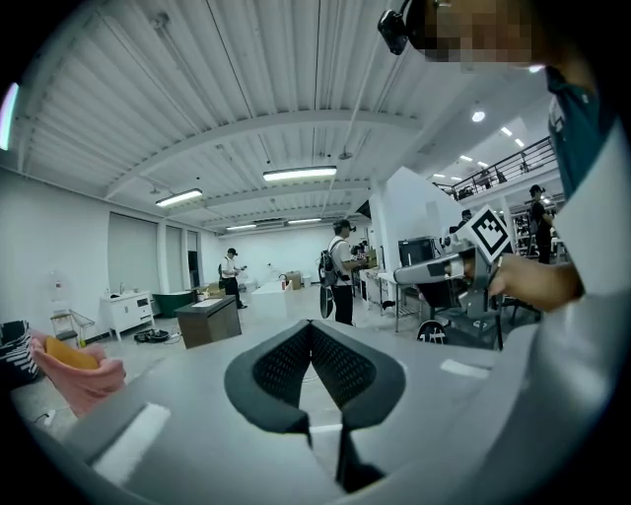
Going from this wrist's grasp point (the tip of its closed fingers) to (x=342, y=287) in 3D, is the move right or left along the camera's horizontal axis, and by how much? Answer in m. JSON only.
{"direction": "right", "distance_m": 0.371}

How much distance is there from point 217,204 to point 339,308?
3.609 metres

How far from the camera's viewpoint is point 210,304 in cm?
166.4

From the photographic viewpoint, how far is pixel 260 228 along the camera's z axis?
509.5 centimetres

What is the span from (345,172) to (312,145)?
116.3cm

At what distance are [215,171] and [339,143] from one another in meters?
2.186

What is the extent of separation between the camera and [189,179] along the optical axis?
2.172m

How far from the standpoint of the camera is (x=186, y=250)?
4128mm

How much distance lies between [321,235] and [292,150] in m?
3.423

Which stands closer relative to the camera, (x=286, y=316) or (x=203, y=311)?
(x=203, y=311)

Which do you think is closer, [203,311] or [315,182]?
[203,311]

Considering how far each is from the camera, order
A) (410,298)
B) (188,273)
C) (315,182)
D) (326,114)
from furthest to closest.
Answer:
(188,273), (315,182), (410,298), (326,114)

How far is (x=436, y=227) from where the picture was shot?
301.7 cm

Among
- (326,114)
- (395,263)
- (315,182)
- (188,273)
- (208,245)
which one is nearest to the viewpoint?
(326,114)

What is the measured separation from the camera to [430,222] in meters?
3.149

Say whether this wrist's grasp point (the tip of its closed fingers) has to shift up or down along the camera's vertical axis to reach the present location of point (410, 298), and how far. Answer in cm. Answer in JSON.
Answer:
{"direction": "down", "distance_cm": 75.0}

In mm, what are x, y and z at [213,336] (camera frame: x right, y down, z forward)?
(-1176, 1014, 1418)

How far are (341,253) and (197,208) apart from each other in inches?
151.15

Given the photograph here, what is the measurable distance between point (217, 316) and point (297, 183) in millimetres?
3047

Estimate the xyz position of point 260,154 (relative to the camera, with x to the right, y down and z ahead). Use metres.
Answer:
(-0.831, -1.543, 2.047)

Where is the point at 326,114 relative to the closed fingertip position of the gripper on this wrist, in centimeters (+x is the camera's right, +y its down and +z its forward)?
(14.9, -161.5, 123.1)

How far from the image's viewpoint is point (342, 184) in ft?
11.015

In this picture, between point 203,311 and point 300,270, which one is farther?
point 300,270

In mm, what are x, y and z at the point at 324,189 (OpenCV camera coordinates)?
(277, -1450, 3346)

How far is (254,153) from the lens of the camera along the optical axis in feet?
6.569

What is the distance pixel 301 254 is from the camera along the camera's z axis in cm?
524.1

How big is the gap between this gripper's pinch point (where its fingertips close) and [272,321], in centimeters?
322.0
